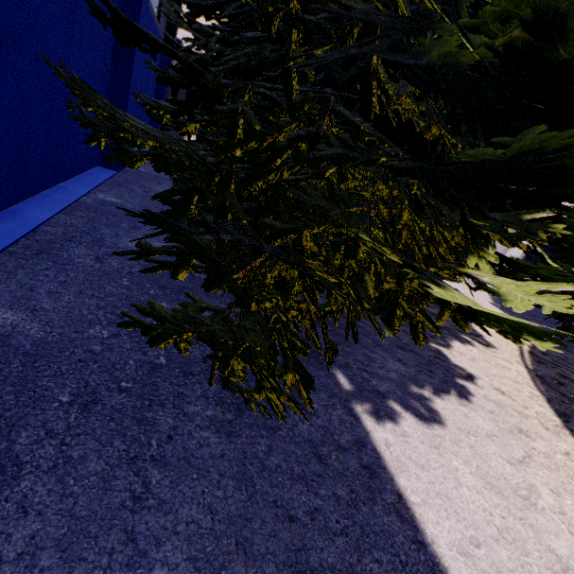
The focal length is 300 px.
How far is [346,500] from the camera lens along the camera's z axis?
237cm

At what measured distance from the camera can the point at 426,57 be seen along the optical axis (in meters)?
2.31

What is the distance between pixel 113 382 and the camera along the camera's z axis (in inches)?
100

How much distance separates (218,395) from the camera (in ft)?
9.28

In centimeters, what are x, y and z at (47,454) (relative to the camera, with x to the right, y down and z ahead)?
(-151, 105, 192)

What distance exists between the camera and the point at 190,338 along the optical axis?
2193 millimetres

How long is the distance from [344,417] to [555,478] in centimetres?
263

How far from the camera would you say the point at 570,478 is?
11.9 ft

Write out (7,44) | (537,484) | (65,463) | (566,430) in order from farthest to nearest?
(566,430) → (7,44) → (537,484) → (65,463)

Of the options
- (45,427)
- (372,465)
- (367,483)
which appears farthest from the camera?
(372,465)

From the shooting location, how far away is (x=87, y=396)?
2357mm

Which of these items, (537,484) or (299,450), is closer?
(299,450)

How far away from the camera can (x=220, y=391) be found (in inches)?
113

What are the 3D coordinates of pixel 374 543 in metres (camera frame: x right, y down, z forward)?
(0.62, 1.80, 2.17)

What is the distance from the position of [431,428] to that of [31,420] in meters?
3.76

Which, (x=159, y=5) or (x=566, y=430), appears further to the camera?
(x=159, y=5)

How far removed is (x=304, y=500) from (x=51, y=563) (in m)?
1.50

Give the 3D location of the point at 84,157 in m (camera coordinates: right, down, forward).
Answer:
(-4.96, -3.18, 7.32)

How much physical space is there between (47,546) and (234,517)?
1.00 m

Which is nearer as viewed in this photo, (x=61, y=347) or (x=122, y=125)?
(x=61, y=347)

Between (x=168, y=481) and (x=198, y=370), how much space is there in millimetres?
1097

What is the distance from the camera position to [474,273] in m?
3.53

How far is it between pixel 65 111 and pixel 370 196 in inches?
242
